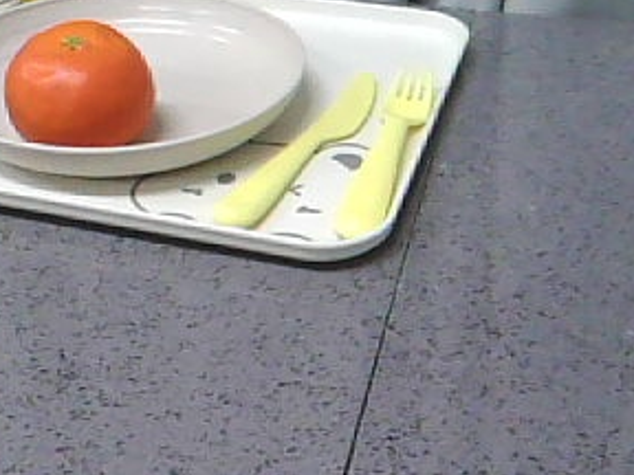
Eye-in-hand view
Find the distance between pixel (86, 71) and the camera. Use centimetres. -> 50.1
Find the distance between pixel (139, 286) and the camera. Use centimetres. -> 45.5
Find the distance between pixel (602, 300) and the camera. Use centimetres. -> 45.8
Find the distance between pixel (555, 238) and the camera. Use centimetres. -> 49.4
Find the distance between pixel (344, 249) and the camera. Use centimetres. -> 46.1
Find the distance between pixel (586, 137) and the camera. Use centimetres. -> 57.3
